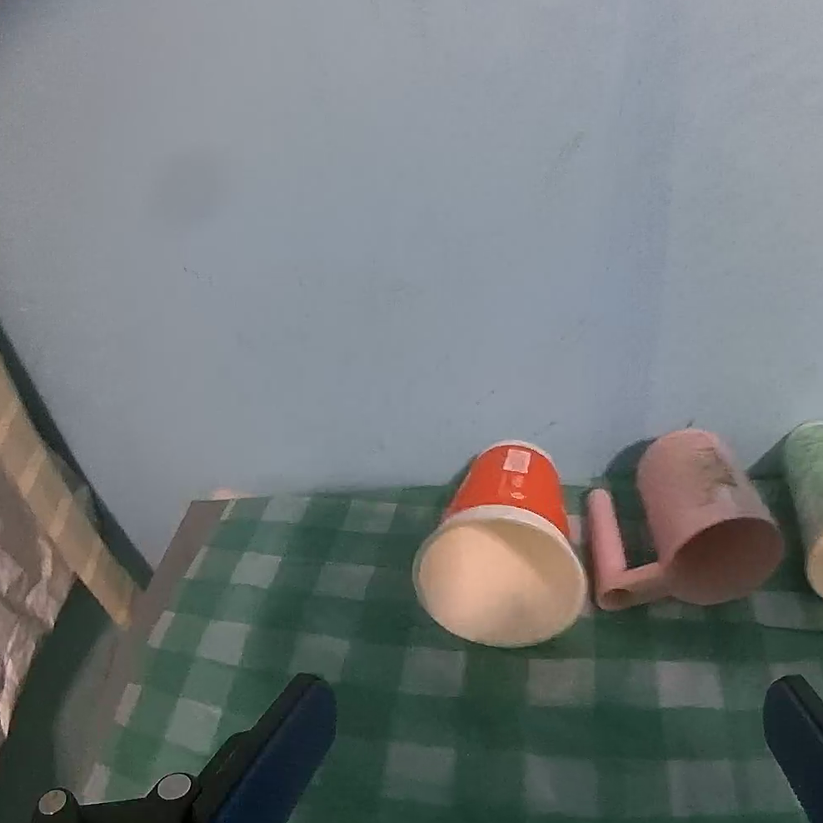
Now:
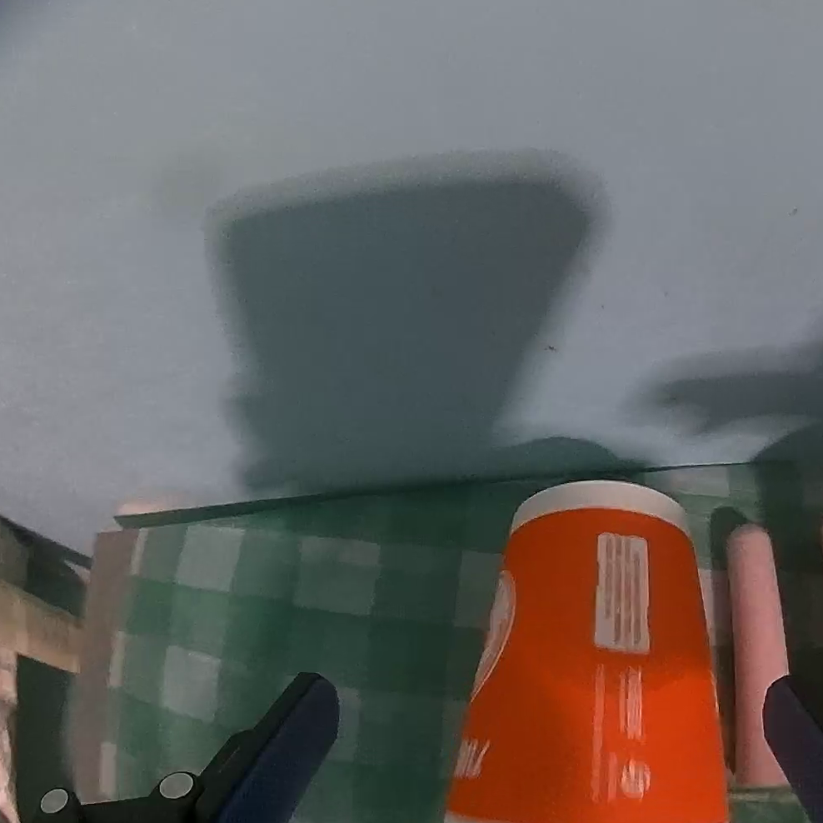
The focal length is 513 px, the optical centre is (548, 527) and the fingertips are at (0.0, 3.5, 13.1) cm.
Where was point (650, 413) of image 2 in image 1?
[540, 430]
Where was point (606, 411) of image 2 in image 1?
[519, 428]
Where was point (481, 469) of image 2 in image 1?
[448, 471]
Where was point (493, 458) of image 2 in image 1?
[455, 462]
